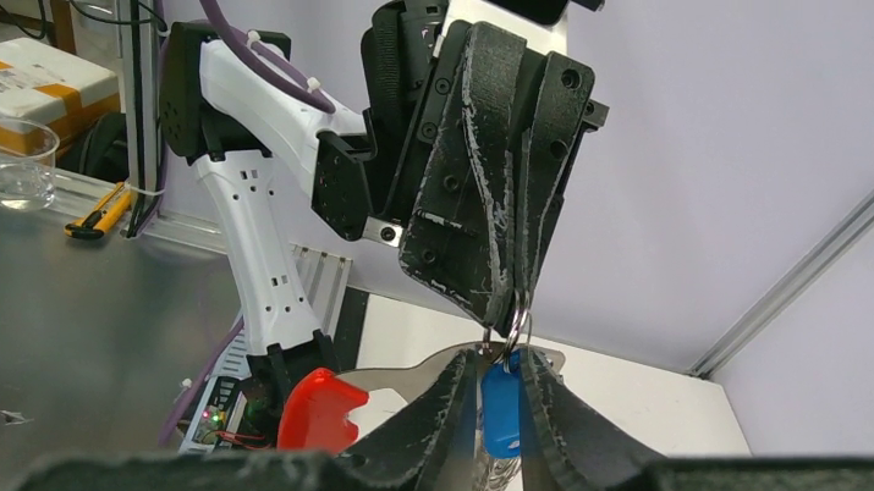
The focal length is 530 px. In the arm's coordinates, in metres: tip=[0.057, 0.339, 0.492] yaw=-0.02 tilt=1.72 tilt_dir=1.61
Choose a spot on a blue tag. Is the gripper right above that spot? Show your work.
Blue tag: pixel (501, 384)
Going straight down, the gripper lands at: (494, 363)
Error right in the image ~ 0.003 m
Error up in the image ~ -0.005 m
Image right, in the arm's axes = (cos(yaw), sin(yaw)) = (cos(-0.02), sin(-0.02)) = (1.000, -0.020)
Image up, in the arm's axes = (-sin(yaw), cos(yaw)) = (0.020, 1.000)
Move = error right * image right + error up * image up = 0.003 * (1.000, -0.020) + (-0.005) * (0.020, 1.000) = (0.003, -0.005) m
Target = tip + move = (0.057, 0.339) + (0.003, -0.005) = (0.060, 0.334) m
Length of the move = sqrt(0.003**2 + (-0.005)**2) = 0.006 m
Lined up (within 0.02 m)? 0.006 < 0.02, so yes
